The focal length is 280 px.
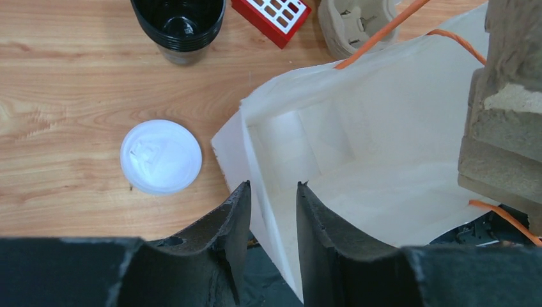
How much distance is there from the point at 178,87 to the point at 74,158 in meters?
0.157

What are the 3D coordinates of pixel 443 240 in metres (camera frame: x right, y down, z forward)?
(0.309, 0.156, 0.506)

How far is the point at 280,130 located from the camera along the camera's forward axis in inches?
15.13

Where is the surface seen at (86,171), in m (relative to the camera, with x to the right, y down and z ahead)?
(-0.240, 0.019, 0.347)

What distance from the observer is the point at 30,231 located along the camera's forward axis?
329mm

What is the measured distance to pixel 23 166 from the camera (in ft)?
1.076

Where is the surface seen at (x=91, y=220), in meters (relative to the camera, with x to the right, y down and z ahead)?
(-0.234, 0.082, 0.348)

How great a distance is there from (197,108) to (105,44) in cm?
13.9

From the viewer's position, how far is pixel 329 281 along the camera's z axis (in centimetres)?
6.0

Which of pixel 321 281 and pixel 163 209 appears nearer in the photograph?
pixel 321 281

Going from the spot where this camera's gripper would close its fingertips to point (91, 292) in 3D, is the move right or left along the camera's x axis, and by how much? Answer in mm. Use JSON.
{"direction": "left", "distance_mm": 19}

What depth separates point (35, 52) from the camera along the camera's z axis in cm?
33.2

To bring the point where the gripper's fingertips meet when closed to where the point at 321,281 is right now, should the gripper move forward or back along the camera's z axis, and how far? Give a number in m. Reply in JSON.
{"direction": "back", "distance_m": 0.081}

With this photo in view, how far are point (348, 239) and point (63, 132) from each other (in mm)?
391

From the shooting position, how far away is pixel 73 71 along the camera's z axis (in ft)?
1.127

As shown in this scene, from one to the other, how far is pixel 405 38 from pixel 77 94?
521 millimetres

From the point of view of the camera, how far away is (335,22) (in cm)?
36.3

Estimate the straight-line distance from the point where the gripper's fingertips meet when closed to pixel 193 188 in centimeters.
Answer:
26.2

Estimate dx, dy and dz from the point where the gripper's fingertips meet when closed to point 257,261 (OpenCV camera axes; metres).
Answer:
(-0.026, 0.138, 0.257)

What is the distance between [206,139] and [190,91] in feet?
0.227

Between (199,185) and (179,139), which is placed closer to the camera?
(179,139)

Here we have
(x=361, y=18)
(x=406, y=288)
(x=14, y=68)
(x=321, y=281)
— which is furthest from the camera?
(x=361, y=18)

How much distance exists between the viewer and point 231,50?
400 mm

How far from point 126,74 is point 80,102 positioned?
0.217 feet

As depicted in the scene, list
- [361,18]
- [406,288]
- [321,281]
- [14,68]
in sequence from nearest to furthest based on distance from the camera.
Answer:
[406,288]
[321,281]
[14,68]
[361,18]

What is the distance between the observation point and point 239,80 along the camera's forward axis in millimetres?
404

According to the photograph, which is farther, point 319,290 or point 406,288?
point 319,290
